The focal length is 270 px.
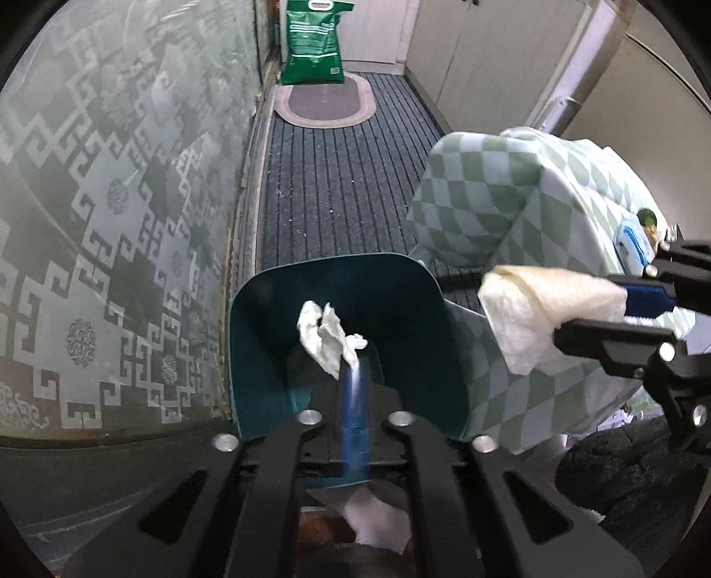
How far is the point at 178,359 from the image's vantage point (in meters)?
0.232

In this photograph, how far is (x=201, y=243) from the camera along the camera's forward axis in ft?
1.044

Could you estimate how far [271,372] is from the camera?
380 mm

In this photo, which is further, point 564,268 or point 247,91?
point 247,91

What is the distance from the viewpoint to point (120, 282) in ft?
0.486

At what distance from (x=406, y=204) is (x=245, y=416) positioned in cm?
62.2

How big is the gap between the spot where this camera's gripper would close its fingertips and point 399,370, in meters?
0.327

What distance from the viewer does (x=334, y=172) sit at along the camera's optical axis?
0.698 meters

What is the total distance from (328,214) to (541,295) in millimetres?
612

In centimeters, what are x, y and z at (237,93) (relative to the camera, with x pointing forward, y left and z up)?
(41.5, 24.1, 42.0)

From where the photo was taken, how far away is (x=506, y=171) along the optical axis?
177 mm

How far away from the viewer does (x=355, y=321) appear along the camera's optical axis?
42.8cm

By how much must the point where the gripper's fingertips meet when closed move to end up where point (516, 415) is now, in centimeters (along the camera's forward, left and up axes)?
(4.3, -13.0, -6.1)

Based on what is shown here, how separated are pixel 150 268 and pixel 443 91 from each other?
3.284 ft

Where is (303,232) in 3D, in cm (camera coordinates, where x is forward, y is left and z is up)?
(61.9, 11.5, 14.4)

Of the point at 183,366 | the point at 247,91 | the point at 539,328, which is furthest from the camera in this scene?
the point at 247,91

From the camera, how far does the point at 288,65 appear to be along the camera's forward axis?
79.9cm

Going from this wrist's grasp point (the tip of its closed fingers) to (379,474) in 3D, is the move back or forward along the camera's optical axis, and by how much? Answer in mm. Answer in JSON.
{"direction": "back", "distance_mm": 64}

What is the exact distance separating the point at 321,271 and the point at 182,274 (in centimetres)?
15.8

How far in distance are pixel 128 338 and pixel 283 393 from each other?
318mm

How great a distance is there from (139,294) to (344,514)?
1.505ft

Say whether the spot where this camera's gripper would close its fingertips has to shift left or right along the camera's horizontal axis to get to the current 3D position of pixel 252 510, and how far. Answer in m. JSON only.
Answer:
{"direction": "left", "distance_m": 0.022}

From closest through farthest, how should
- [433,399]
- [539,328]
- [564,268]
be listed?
[539,328], [564,268], [433,399]

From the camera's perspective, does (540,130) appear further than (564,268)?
Yes

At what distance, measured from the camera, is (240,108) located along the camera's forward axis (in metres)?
0.451

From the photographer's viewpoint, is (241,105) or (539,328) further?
(241,105)

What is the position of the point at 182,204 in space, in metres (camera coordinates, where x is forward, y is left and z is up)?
(0.255, 0.194, 0.103)
